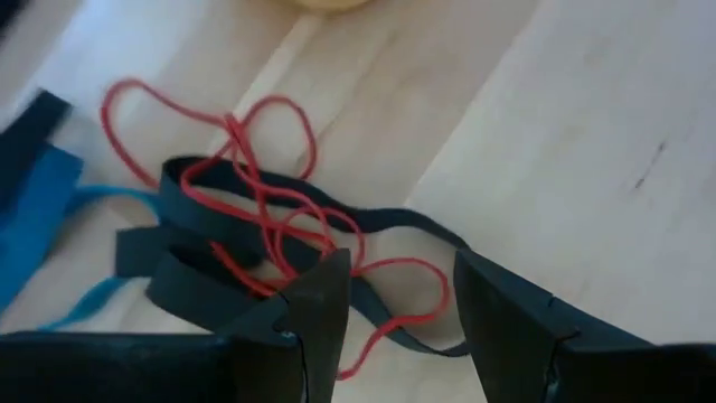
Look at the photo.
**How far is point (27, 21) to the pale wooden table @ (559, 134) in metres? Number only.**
0.273

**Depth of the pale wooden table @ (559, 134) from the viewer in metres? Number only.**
0.150

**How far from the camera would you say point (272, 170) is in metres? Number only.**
0.164

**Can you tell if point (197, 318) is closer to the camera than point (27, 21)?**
Yes

